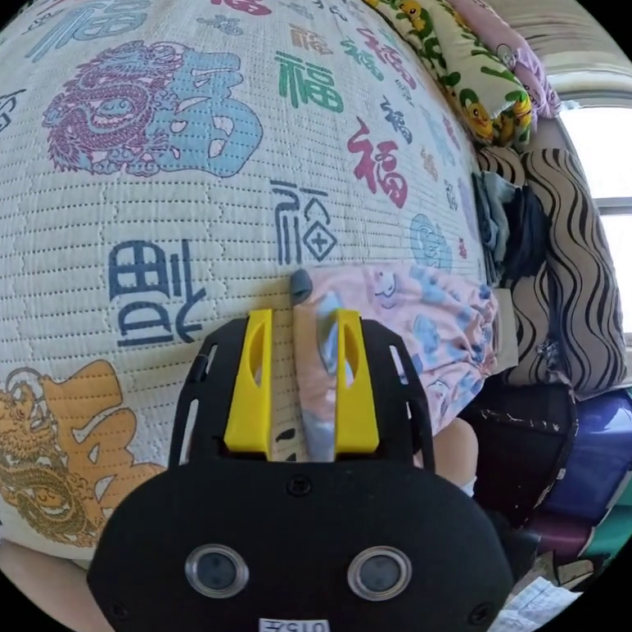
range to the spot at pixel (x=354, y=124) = 215 millimetres
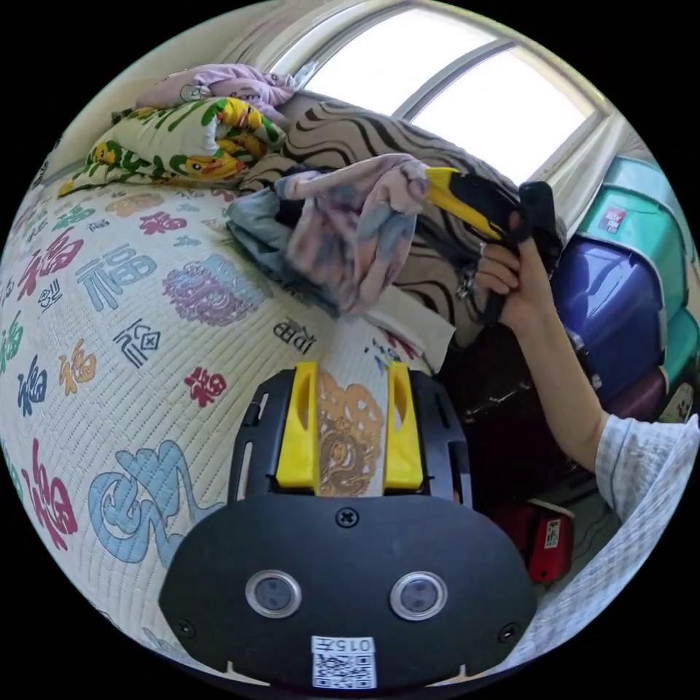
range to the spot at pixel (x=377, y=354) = 424 millimetres
